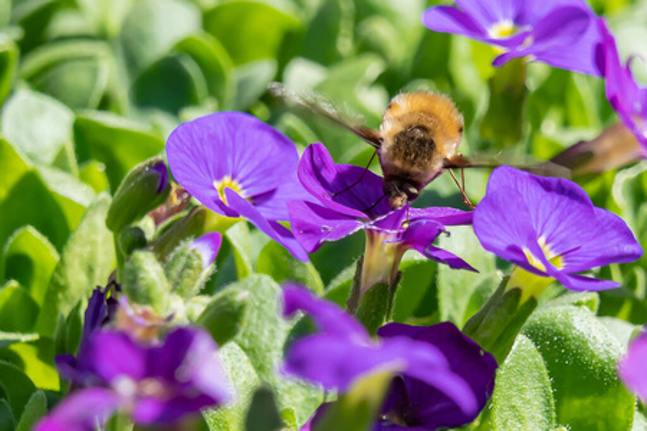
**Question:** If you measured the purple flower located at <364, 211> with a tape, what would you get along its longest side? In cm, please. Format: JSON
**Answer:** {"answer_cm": 1.6}

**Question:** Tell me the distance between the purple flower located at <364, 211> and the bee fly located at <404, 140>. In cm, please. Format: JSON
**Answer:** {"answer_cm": 0.7}

